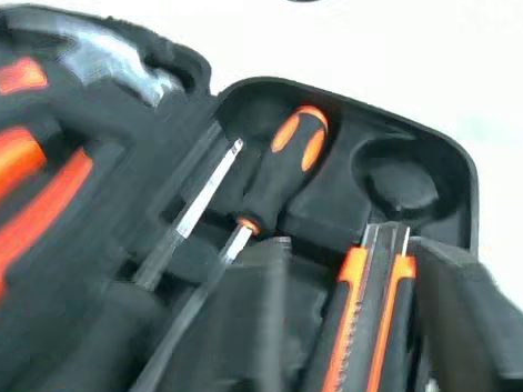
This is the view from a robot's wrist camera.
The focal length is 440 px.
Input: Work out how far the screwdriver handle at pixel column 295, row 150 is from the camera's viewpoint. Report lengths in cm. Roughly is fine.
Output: I'd say 21 cm.
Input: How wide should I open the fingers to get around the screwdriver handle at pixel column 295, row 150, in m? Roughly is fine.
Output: It measures about 0.02 m.
